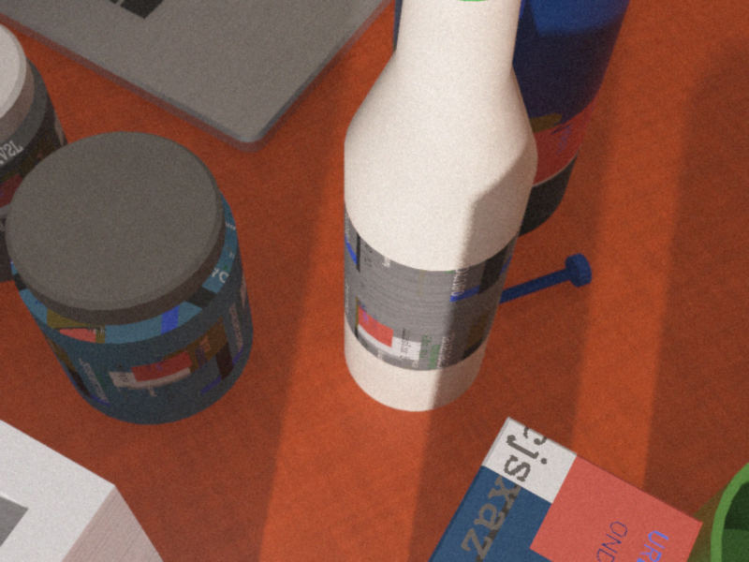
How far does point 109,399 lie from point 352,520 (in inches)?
4.16

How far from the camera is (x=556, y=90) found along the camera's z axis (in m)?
0.36

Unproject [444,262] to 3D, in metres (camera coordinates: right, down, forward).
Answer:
(0.022, -0.006, 0.304)

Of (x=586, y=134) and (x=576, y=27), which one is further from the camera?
(x=586, y=134)

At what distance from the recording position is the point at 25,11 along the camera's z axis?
0.50 m

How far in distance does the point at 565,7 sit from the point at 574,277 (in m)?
0.14

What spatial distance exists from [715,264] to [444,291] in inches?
7.29

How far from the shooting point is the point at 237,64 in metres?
0.48

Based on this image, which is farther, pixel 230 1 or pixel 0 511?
pixel 230 1

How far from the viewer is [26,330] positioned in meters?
0.42

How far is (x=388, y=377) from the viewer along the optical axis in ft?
1.26

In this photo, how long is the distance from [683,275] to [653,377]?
0.06 metres

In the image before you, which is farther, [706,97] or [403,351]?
[706,97]

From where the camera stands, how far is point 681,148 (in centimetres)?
48.1

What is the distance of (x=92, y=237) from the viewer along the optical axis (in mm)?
329

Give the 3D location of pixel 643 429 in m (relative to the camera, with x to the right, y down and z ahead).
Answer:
(0.112, 0.062, 0.406)

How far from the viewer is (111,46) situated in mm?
488

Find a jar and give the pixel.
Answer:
(133, 274)
